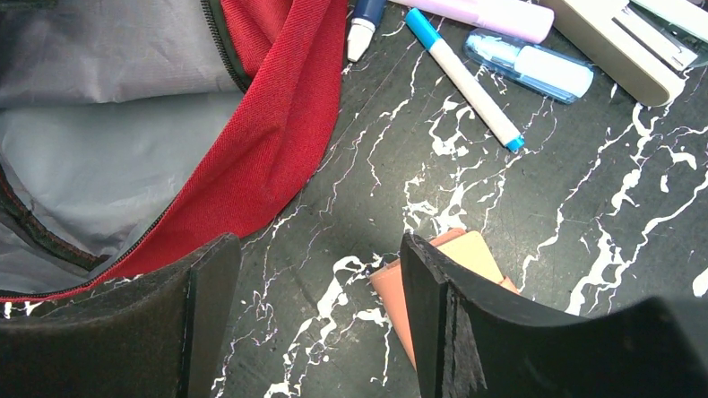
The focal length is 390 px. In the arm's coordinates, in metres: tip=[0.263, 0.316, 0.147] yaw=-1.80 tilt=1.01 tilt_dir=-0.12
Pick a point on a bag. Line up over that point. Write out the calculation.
Bag: pixel (183, 125)
Where the gripper would land: (358, 244)
Gap right in the image ≈ -0.120 m
Gap up in the image ≈ 0.085 m
Image right, in the arm's axes = (cos(yaw), sin(yaw)) = (cos(-1.80), sin(-1.80)) = (-0.227, -0.974)
Image up, in the arm's axes = (-sin(yaw), cos(yaw)) = (0.974, -0.227)
Move = gap right × image right + gap up × image up = -0.120 × (-0.227, -0.974) + 0.085 × (0.974, -0.227) = (0.110, 0.098) m
New position = tip + move = (0.263, 0.316) + (0.110, 0.098) = (0.373, 0.414) m
Length of the move = √(0.110² + 0.098²) = 0.147 m
Lined up to begin with (within 0.02 m)? 0.147 ≥ 0.02, so no
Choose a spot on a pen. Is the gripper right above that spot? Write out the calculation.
Pen: pixel (481, 102)
Where the gripper would land: (358, 244)
Gap right in the image ≈ 0.089 m
Gap up in the image ≈ 0.096 m
Image right, in the arm's axes = (cos(yaw), sin(yaw)) = (cos(-1.80), sin(-1.80)) = (-0.227, -0.974)
Image up, in the arm's axes = (-sin(yaw), cos(yaw)) = (0.974, -0.227)
Move = gap right × image right + gap up × image up = 0.089 × (-0.227, -0.974) + 0.096 × (0.974, -0.227) = (0.073, -0.108) m
New position = tip + move = (0.263, 0.316) + (0.073, -0.108) = (0.336, 0.208) m
Length of the move = √(0.073² + (-0.108)²) = 0.130 m
Lined up (within 0.02 m)? 0.130 ≥ 0.02, so no
